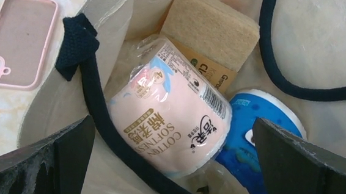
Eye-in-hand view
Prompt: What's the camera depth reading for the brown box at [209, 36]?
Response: 287mm

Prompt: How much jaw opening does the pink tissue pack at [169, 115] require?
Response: 111mm

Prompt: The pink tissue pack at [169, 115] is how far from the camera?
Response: 239mm

